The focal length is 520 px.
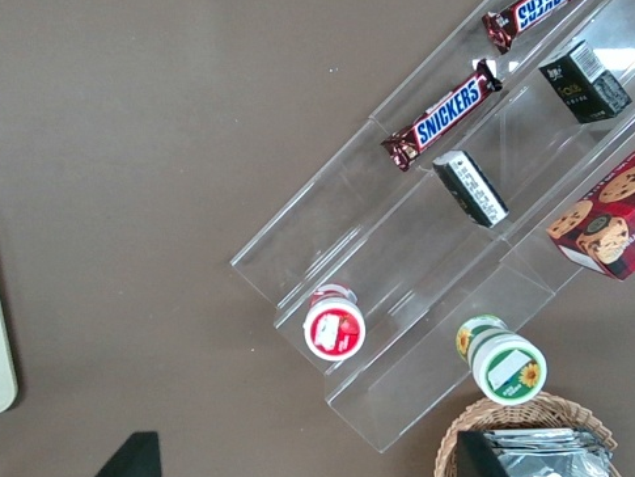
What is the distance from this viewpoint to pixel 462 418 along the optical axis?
59.3 cm

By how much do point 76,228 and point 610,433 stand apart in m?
0.68

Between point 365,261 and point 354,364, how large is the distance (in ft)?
0.39

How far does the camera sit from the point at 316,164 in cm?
59.3

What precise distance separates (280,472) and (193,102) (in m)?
0.45

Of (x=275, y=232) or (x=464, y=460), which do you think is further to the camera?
(x=275, y=232)

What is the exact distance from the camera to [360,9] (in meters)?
0.57

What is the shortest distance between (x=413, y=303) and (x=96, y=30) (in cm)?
45.7

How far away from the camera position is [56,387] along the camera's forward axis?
2.076 ft

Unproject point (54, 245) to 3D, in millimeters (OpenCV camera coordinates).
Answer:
(-298, 9, 610)

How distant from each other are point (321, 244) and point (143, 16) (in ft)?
1.02

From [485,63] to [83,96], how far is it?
1.407 feet

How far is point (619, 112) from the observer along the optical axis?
1.478 feet

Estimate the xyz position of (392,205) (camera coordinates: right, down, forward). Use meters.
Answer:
(0.086, -0.038, 0.593)

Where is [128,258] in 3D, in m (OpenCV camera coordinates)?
(-0.216, 0.024, 0.611)

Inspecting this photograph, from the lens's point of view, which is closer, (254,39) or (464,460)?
(464,460)

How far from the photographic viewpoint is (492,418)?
1.983 ft

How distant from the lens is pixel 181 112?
58.7cm

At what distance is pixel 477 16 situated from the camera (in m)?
0.56

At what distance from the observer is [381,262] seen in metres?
0.60

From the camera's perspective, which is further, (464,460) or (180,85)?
(180,85)
